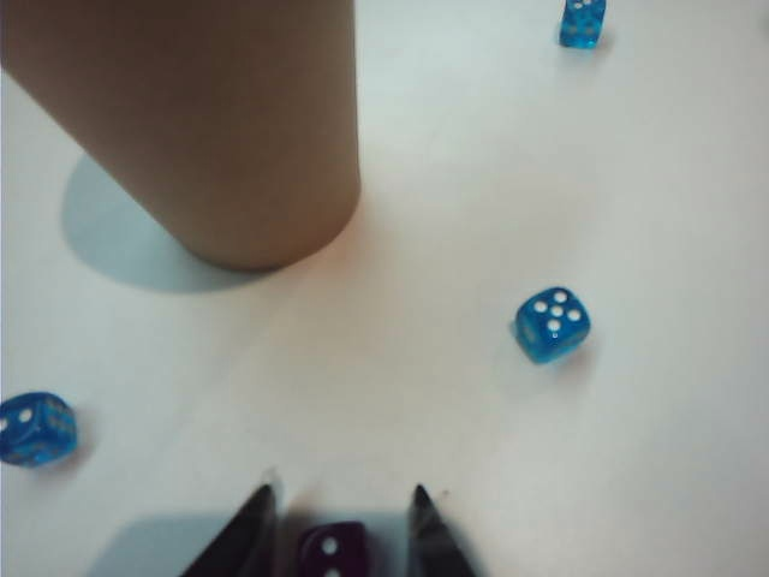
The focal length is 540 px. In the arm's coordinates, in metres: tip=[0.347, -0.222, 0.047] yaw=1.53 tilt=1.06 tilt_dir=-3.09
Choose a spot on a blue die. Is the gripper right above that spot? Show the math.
Blue die: pixel (39, 432)
Spot straight below the gripper: (346, 512)
Gap right in the image ≈ -0.063 m
Gap up in the image ≈ 0.014 m
Image right, in the arm's axes = (cos(yaw), sin(yaw)) = (cos(1.53), sin(1.53)) = (0.041, 0.999)
Image up, in the arm's axes = (-sin(yaw), cos(yaw)) = (-0.999, 0.041)
Move = gap right · image right + gap up · image up = -0.063 · (0.041, 0.999) + 0.014 · (-0.999, 0.041) = (-0.017, -0.062) m
Goal = tip + move = (0.347, -0.222) + (-0.017, -0.062) = (0.330, -0.284) m
Length of the move = √((-0.017)² + (-0.062)²) = 0.064 m
Lined up (within 0.02 m)? 0.064 ≥ 0.02, so no
